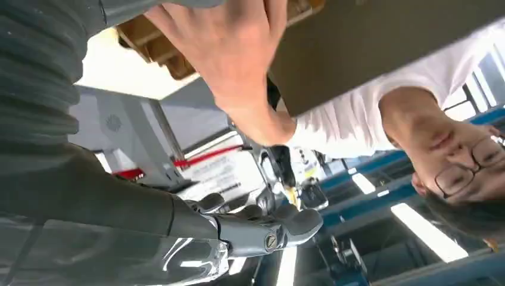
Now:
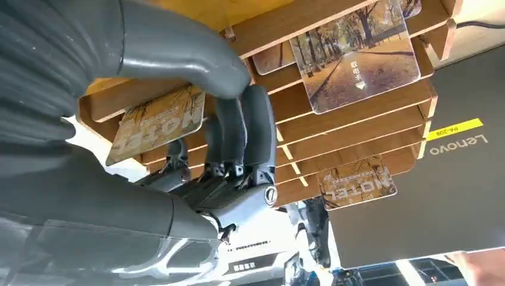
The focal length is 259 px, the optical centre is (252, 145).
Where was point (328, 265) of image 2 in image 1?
[293, 184]
